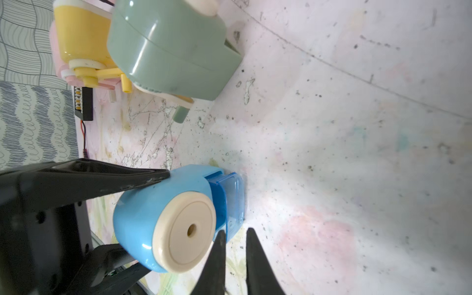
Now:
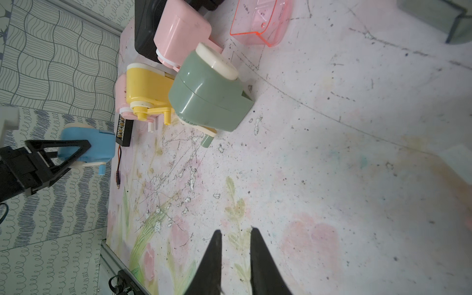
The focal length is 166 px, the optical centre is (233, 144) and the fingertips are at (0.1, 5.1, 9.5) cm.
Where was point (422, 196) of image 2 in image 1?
out of view
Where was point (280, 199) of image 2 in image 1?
[279, 188]
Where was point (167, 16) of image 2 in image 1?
out of view
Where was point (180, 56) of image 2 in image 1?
out of view
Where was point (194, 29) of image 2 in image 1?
out of view
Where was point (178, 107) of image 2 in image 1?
[126, 65]
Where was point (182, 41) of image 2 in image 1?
out of view
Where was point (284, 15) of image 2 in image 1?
out of view
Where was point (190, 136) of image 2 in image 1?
[162, 106]
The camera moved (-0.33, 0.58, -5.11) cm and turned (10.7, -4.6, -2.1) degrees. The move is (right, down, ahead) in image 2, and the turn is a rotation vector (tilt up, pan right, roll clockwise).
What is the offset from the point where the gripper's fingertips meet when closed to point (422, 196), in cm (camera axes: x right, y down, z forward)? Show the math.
Same point in image 1: out of view, so can't triangulate
Depth by eye ≈ 11.3 cm
Right of the camera ≈ 13.0 cm
Down from the camera ≈ 3.4 cm
Offset = (right, down, depth) - fingertips = (13.0, 3.4, 11.3) - (0.1, 5.1, 9.5) = (12.9, -1.7, 1.8) cm
If I closed now, would that point be between the fingertips? no
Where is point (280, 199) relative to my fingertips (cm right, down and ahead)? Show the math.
Same point in image 1: (279, 188)
Lens distortion: small
With the camera's turn undone = (279, 188) rotated by (-10.7, 4.6, 2.1) degrees = (295, 227)
Disparity in y = 227 - 199 = 28 px
Pixels from centre = 227 - 144 = 83 px
Depth = (focal length × move down - pixels from centre × move ahead) / disparity = (166 × 0.58 - 83 × (-5.11)) / 28 = (96.28 - (-424.13)) / 28 = 520.41 / 28 = 18.6 cm
Right of the camera ≈ 5.3 cm
Down from the camera ≈ 5.8 cm
Offset = (right, down, depth) - fingertips = (5.3, 5.8, 18.6) - (0.1, 5.1, 9.5) = (5.2, 0.7, 9.1) cm
If I closed now, would that point be between the fingertips? no
